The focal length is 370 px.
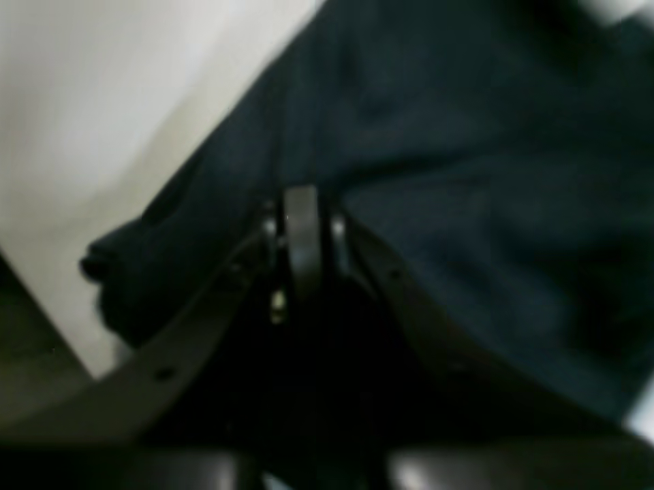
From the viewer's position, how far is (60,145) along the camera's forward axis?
0.574 ft

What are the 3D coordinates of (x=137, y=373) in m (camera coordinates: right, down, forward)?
(-0.030, 0.020, 0.057)

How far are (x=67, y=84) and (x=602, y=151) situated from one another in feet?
0.812

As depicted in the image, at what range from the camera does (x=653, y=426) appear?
0.434ft

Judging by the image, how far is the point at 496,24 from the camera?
0.163 m

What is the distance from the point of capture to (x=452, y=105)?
16.6 cm

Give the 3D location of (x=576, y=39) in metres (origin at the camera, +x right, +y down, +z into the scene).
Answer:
(0.105, -0.087, 0.159)

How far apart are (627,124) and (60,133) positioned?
0.253 m

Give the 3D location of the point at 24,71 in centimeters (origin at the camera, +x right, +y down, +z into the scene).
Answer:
(-15.4, -8.9, 18.5)

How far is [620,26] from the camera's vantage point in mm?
158

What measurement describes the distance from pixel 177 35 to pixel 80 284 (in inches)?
4.96

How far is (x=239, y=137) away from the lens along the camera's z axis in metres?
0.161

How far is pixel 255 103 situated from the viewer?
6.56 inches

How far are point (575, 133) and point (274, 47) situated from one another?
0.450 ft

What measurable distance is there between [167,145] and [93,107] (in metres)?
0.046

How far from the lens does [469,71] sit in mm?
165

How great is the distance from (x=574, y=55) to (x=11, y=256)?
26.5cm

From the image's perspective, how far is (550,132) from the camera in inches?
6.36
